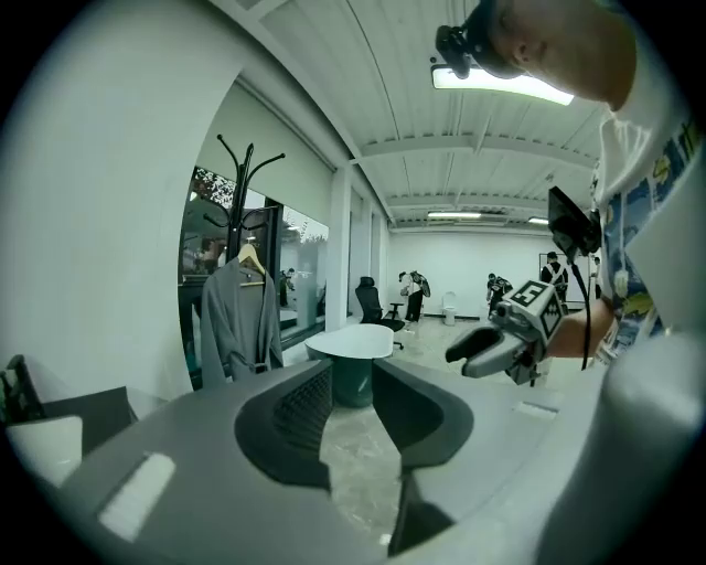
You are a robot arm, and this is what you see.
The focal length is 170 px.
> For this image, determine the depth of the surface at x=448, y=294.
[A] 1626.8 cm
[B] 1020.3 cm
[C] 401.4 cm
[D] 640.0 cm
[C] 401.4 cm
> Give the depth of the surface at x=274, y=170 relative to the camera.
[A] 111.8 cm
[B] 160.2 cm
[A] 111.8 cm
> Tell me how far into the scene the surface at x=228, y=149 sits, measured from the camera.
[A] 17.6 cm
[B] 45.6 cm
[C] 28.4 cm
[B] 45.6 cm
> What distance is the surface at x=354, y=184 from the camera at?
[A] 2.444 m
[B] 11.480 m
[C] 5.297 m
[A] 2.444 m
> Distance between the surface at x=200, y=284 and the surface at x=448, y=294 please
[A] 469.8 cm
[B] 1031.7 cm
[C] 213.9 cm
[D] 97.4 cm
[A] 469.8 cm
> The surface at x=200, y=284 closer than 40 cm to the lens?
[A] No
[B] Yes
[A] No
